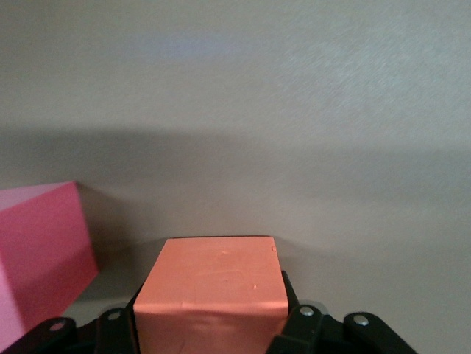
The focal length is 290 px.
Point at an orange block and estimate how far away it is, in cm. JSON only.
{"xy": [211, 296], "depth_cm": 11.1}
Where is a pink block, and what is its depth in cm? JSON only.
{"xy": [48, 265], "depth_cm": 13.7}
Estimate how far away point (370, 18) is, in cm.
14.2
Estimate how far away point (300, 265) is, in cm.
17.4
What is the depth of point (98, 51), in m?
0.147
